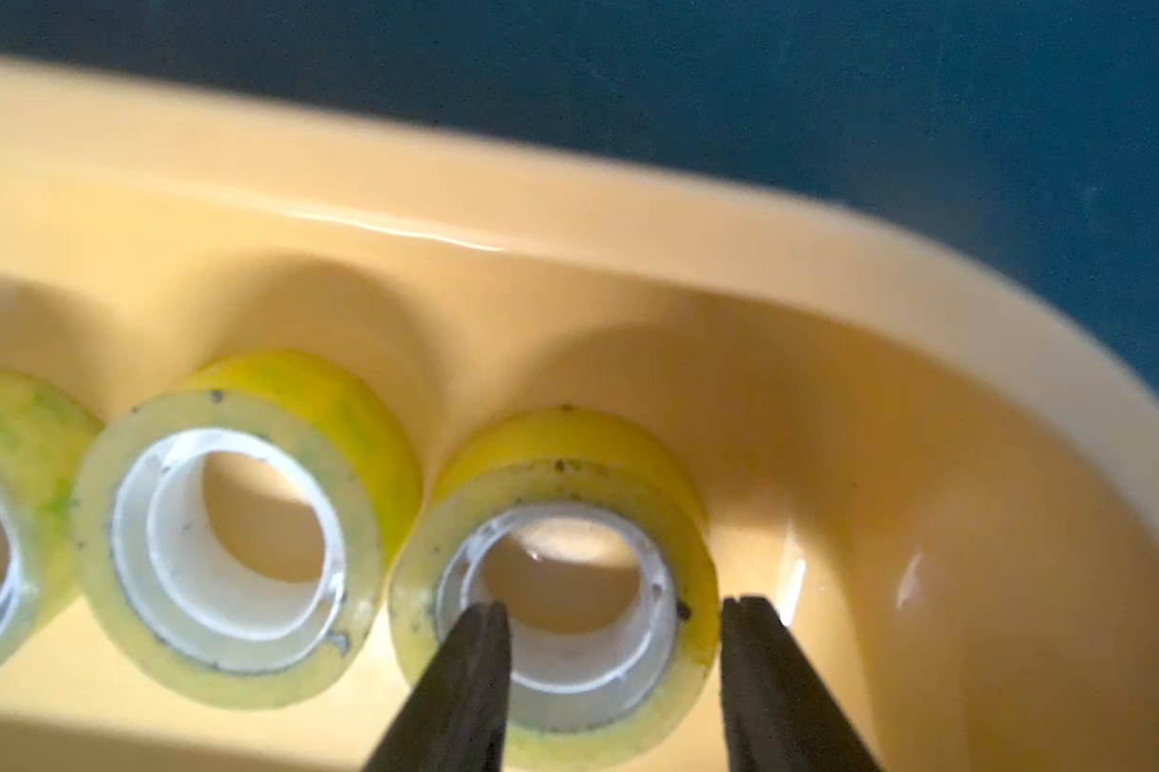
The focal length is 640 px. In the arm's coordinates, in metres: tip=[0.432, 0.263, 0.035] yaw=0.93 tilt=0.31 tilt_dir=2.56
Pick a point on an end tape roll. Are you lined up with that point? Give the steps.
End tape roll: pixel (558, 583)
Spot straight below the gripper: (600, 664)
Gap right in the image: about -0.007 m
Gap up in the image: about 0.005 m
Image right, in the arm's axes = (cos(yaw), sin(yaw)) = (cos(0.93), sin(0.93)) = (0.598, 0.802)
Image up, in the arm's axes = (-sin(yaw), cos(yaw)) = (-0.802, 0.598)
Move = gap right * image right + gap up * image up = -0.007 * (0.598, 0.802) + 0.005 * (-0.802, 0.598) = (-0.008, -0.003) m
New position = tip + move = (0.432, 0.263) + (-0.008, -0.003) = (0.424, 0.260) m
Distance to move = sqrt((-0.008)^2 + (-0.003)^2) = 0.009 m
Lined up (within 0.02 m)? 0.009 < 0.02, so yes
